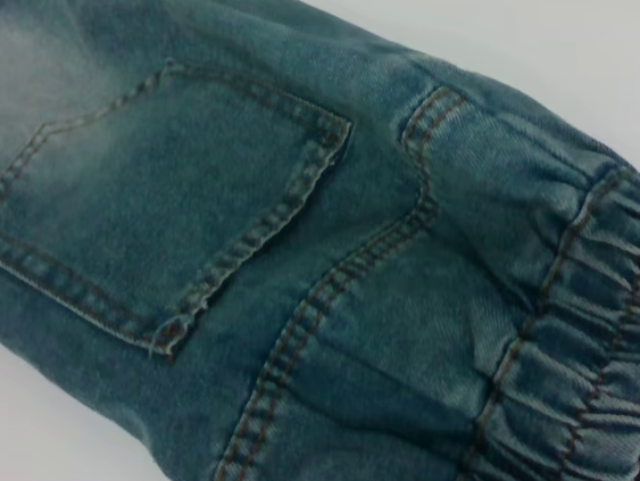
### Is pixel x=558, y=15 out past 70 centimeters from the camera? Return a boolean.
false

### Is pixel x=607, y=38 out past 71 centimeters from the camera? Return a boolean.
false

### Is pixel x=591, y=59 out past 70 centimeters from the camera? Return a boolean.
false

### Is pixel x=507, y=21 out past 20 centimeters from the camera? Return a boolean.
true

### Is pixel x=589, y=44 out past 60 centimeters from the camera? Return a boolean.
false

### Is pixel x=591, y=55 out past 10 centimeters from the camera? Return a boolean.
true

